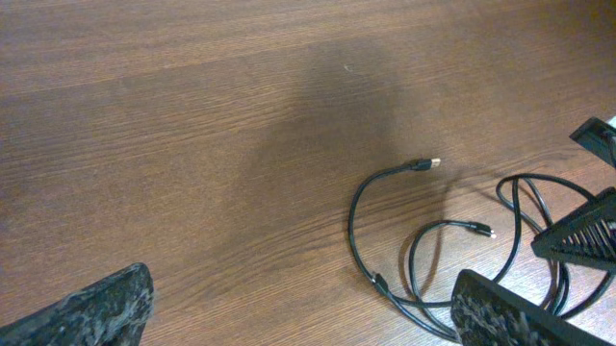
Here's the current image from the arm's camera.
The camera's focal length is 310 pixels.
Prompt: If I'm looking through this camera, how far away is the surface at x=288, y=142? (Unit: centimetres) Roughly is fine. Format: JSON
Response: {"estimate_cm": 39}

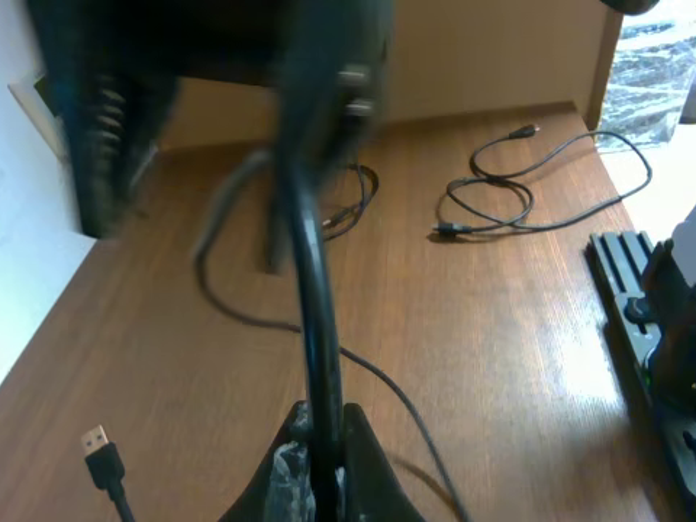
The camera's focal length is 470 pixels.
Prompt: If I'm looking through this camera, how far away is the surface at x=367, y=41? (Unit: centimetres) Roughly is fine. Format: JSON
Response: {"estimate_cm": 13}

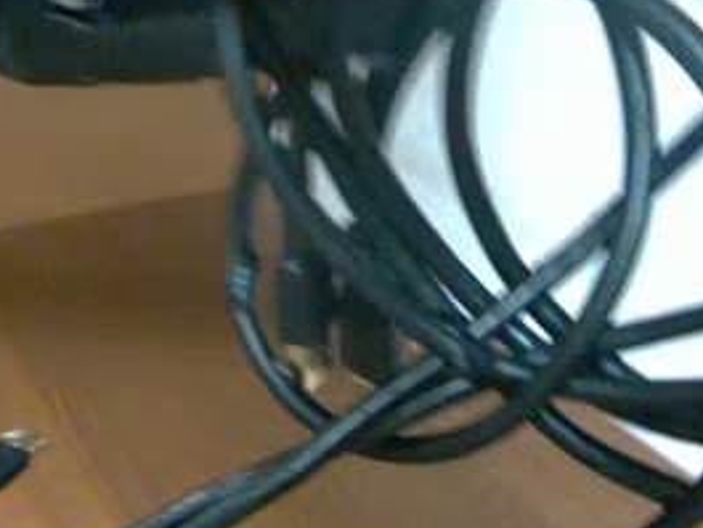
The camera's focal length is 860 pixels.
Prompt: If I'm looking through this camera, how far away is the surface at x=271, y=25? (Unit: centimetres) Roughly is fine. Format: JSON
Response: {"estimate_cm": 15}

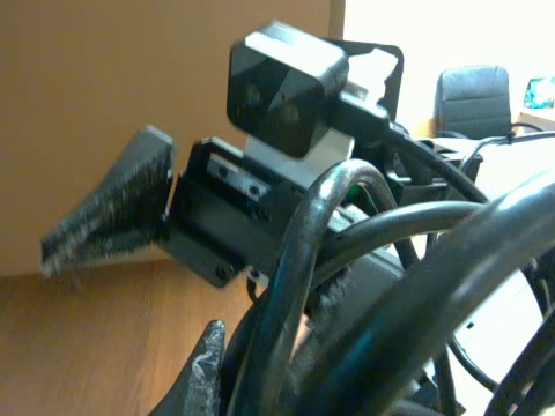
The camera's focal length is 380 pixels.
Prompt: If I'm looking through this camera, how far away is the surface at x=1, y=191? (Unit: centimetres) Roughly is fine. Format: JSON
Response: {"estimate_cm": 78}

